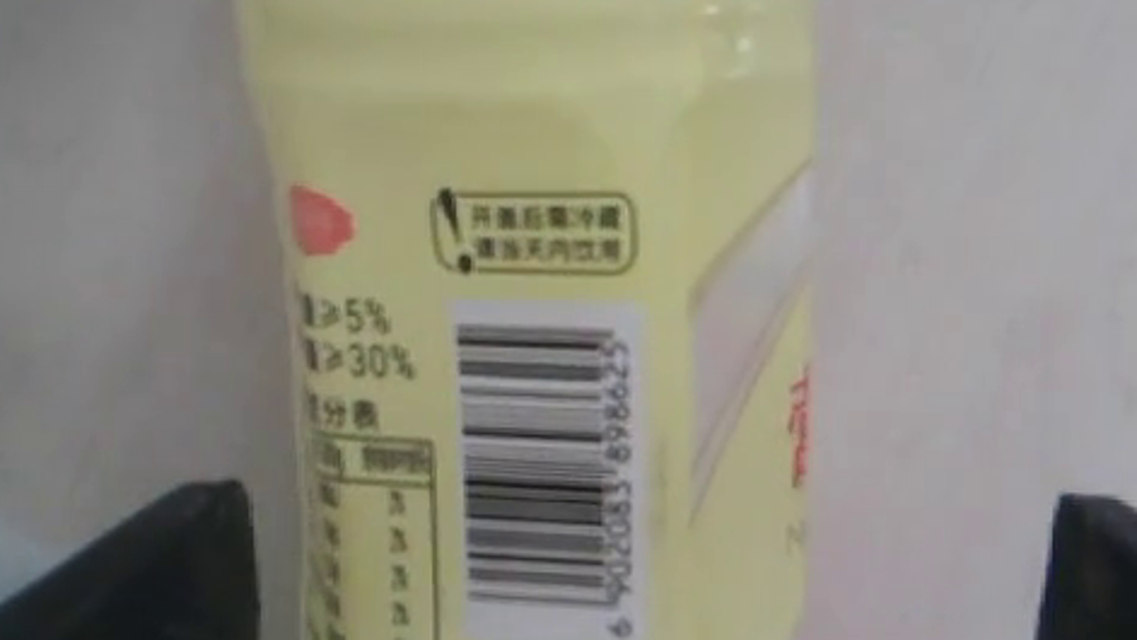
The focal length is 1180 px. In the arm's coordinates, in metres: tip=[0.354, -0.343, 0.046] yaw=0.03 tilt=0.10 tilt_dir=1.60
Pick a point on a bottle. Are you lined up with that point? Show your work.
Bottle: at (527, 6)
Going straight down, the gripper lands at: (665, 577)
Offset right in the picture ≈ -0.012 m
Offset up in the picture ≈ 0.056 m
Picture right, in the arm's axes = (cos(yaw), sin(yaw)) = (cos(0.03), sin(0.03)) = (1.000, 0.030)
Picture up, in the arm's axes = (-sin(yaw), cos(yaw)) = (-0.030, 1.000)
Move = offset right × picture right + offset up × picture up = -0.012 × (1.000, 0.030) + 0.056 × (-0.030, 1.000) = (-0.014, 0.056) m
Goal = tip + move = (0.354, -0.343) + (-0.014, 0.056) = (0.340, -0.287) m
Distance to move = √((-0.014)² + 0.056²) = 0.058 m
Lined up (within 0.02 m)? 0.058 ≥ 0.02, so no
